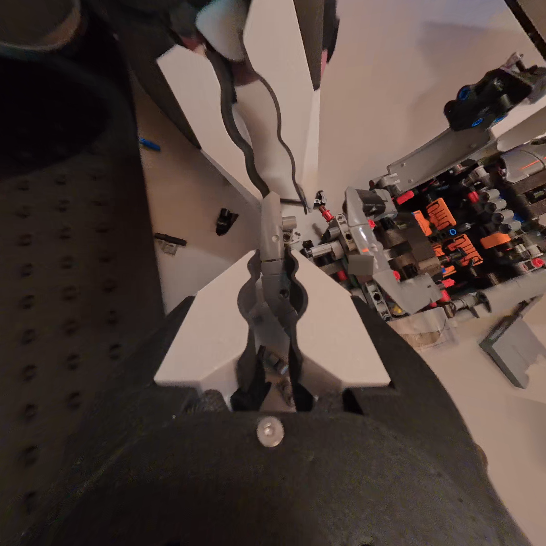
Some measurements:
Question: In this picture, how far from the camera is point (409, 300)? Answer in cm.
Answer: approx. 12.7 cm

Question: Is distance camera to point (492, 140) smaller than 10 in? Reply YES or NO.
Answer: YES

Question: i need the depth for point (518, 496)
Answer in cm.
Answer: approx. 16.2 cm

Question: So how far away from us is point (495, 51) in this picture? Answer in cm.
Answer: approx. 28.9 cm

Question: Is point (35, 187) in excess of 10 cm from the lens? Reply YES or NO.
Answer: YES

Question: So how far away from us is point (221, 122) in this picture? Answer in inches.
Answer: approx. 4.8 in

